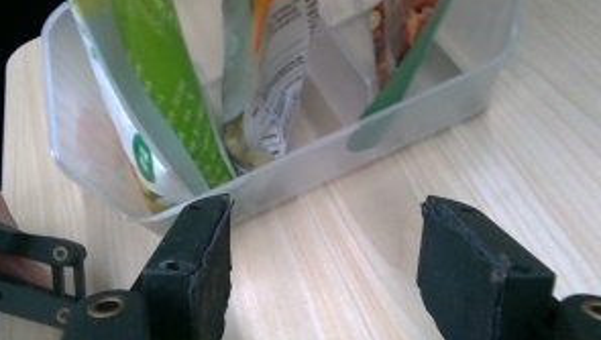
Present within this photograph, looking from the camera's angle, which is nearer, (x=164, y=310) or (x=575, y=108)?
(x=164, y=310)

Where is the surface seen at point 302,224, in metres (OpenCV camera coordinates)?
(0.001, 0.032, 0.256)

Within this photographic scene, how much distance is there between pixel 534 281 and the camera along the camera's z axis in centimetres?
7.0

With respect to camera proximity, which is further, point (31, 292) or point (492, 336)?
point (31, 292)

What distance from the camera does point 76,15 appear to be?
0.160 m

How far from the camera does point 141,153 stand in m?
0.217

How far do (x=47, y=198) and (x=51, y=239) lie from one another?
172 mm

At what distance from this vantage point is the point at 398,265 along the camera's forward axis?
0.757ft

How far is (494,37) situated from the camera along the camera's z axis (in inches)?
9.78

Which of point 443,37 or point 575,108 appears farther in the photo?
point 443,37

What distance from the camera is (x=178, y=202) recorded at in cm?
22.3

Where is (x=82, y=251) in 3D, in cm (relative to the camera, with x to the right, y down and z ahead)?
(-8.5, 3.2, 16.6)

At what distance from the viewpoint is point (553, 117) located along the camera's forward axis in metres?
0.259

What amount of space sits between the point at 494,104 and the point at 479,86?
40 mm

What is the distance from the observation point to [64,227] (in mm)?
292

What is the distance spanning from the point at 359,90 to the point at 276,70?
0.082 meters

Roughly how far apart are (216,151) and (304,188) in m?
0.058
